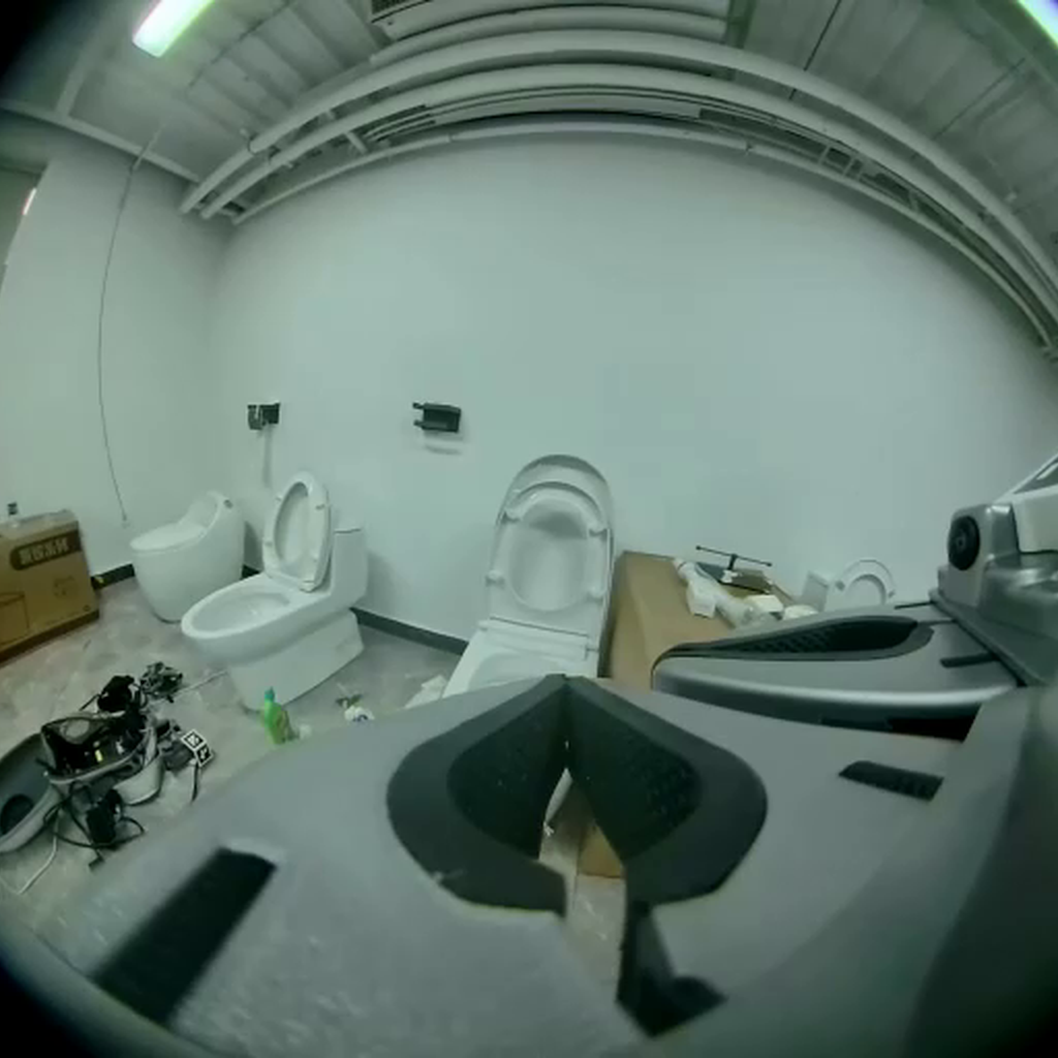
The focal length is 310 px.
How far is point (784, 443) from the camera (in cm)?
102.6
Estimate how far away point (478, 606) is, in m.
1.352
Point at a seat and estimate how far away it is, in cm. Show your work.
Position in the image: (546, 544)
Edges: (487, 568), (608, 603)
Size in pixels = √((608 − 487)² + (603 − 568)²) = 126 px
True size ≈ 37.5 cm
Distance from the camera = focal length × true size / size in pixels = 310 × 37.5 / 126 = 92.3 cm
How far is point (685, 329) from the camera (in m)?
1.003
